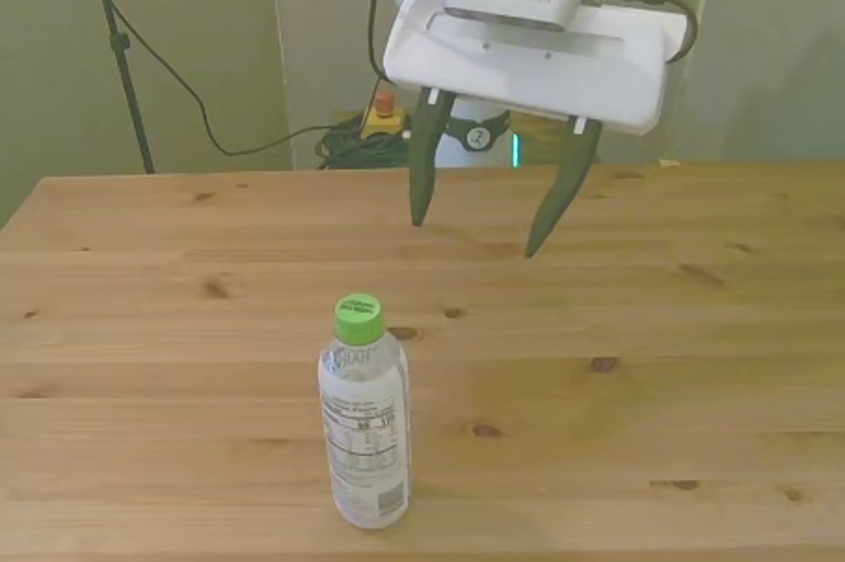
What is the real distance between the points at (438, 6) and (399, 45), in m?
0.040
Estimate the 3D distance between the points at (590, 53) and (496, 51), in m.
0.065
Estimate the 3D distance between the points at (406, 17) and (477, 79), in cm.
7.4
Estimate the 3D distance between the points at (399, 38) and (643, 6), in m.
0.169
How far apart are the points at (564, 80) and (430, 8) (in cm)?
11.6
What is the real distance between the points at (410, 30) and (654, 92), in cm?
17.9
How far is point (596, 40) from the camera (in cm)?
48.0
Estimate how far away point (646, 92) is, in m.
0.460
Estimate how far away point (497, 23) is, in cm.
51.1
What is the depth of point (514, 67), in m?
0.499
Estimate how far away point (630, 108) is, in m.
0.464
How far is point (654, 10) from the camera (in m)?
0.478
